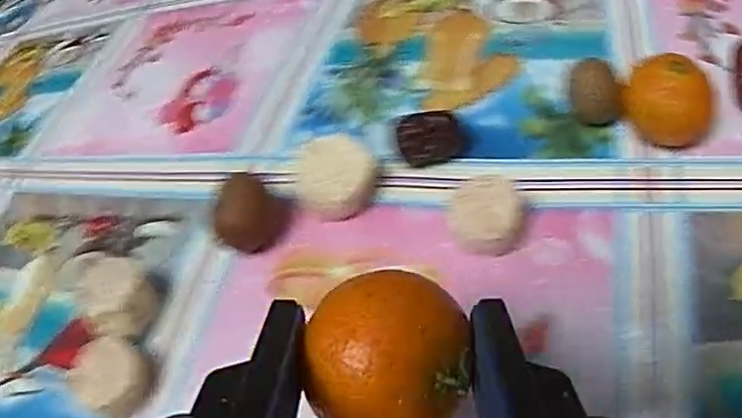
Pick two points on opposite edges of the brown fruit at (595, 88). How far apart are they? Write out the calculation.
Actual size: about 2.3 cm
Endpoints: (595, 57), (595, 125)
Size in the image = 125 - 57 = 68 px
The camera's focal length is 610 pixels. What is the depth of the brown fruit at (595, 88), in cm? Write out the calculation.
Distance = focal length * actual size / size in the image = 610 * 2.3 / 68 = 20.6 cm
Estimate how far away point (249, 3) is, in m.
0.328
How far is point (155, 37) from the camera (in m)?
0.329
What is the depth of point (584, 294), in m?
0.158
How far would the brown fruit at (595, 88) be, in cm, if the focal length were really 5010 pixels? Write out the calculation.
Distance = focal length * actual size / size in the image = 5010 * 2.3 / 68 = 169.5 cm
